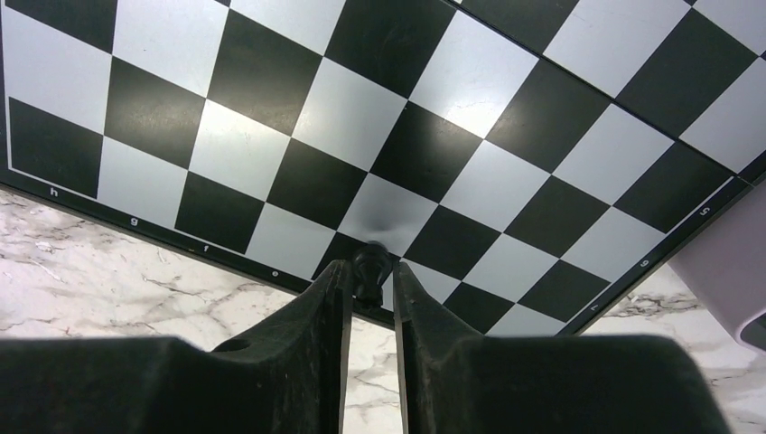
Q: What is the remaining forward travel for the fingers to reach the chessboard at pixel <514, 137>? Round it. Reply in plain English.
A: Approximately 3 centimetres.
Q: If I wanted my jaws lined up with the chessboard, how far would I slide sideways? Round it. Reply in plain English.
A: Maybe 5 centimetres right.
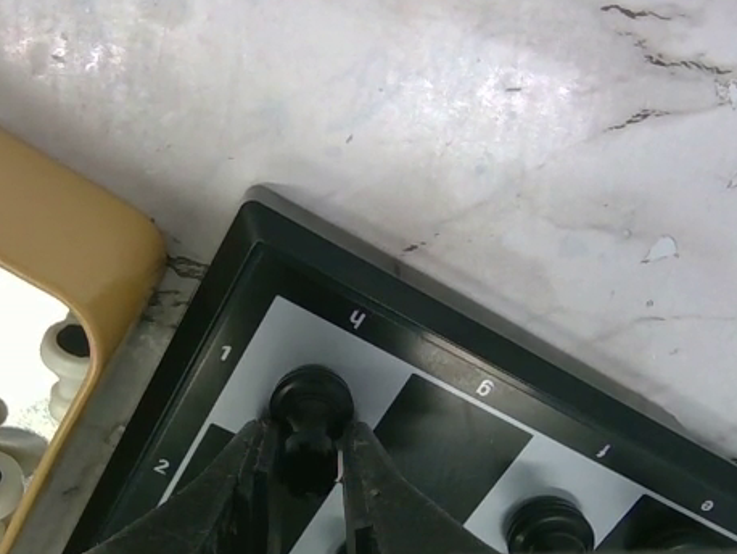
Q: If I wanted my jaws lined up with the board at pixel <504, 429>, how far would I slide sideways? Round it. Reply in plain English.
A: Maybe 4 centimetres right.
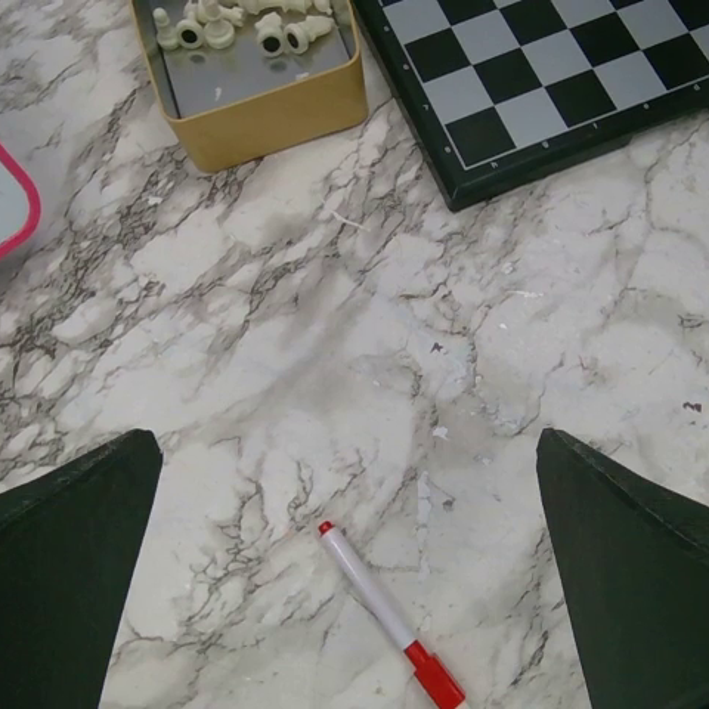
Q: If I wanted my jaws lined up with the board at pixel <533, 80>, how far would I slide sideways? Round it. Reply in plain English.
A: Maybe 10 centimetres right.
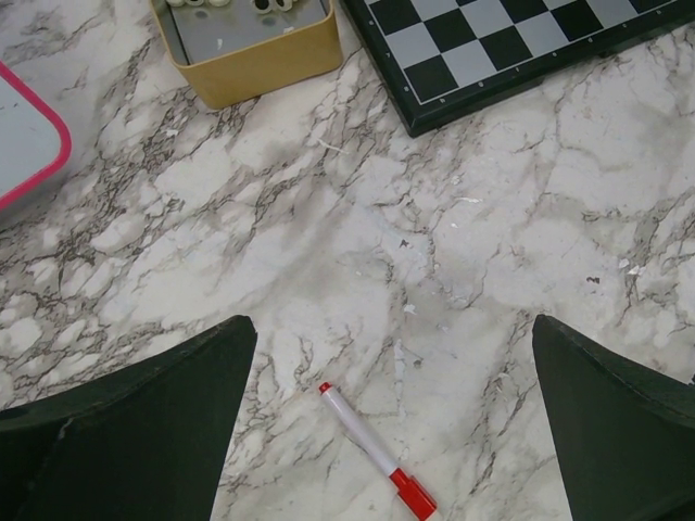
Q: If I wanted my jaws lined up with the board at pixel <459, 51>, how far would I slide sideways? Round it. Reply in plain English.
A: Maybe 4 centimetres right.
